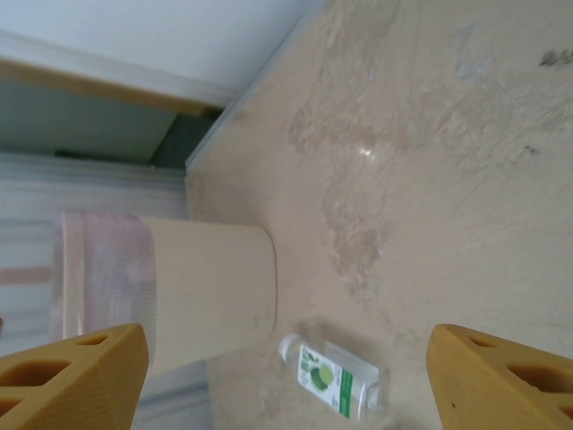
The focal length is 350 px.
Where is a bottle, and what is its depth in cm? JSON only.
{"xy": [346, 382], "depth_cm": 39.5}
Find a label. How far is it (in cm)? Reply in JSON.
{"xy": [320, 375], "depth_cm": 43.1}
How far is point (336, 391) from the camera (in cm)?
40.8
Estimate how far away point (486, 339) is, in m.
0.081
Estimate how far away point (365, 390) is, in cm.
38.5
